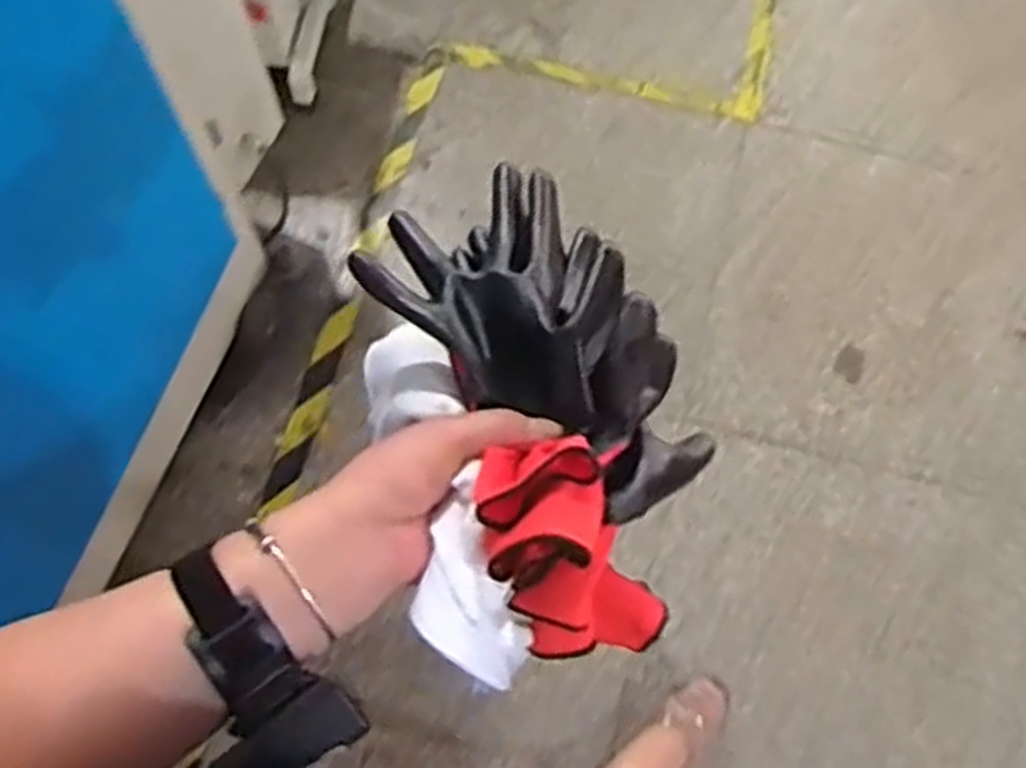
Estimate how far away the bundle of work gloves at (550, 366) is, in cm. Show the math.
Endpoints: (500, 162), (600, 646)
Actual span ≈ 25.7 cm
Span in the image = sqrt((600 - 500)^2 + (646 - 162)^2) = 494 px
Focal length ≈ 980 px
Distance from the camera = focal length * actual span / span in the image = 980 * 25.7 / 494 = 51.0 cm
